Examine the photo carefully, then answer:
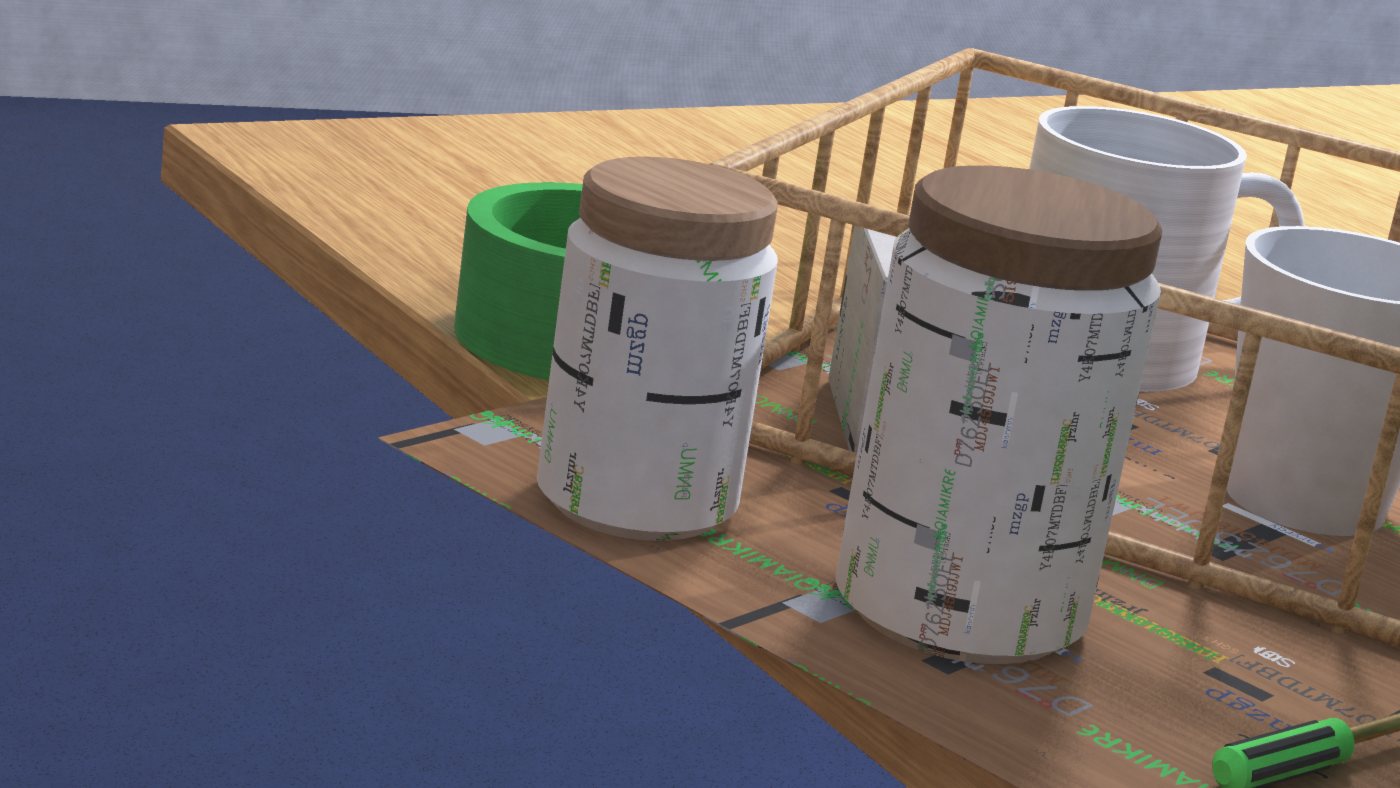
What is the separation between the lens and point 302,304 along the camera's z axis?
348.1 cm

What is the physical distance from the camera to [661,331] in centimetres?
78.3

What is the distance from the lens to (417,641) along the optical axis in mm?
2610

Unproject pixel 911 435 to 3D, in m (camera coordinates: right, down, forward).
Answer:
(0.062, 0.012, 0.746)

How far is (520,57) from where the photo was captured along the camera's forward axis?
4.470 metres

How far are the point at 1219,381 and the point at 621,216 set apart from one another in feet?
1.160

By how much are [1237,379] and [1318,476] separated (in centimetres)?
9.3

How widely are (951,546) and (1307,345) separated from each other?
0.141 metres

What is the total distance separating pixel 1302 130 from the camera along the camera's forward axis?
104.8 cm

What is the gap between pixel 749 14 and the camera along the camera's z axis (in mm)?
4583

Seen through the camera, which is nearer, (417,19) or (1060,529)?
(1060,529)

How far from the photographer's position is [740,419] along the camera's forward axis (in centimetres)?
81.0

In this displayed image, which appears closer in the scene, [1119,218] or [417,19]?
[1119,218]

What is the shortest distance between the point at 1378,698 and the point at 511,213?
38.0 centimetres

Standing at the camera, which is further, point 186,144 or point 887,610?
point 186,144

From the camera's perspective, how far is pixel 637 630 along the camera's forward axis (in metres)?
2.704

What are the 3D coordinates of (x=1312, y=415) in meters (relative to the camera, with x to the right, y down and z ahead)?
(0.211, 0.007, 0.881)
